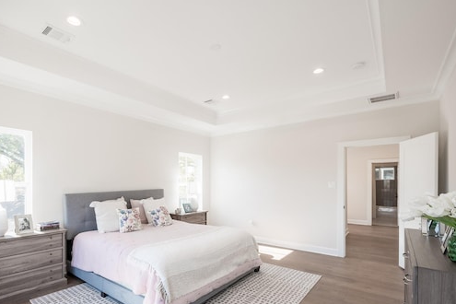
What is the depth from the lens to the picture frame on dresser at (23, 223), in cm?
313.1
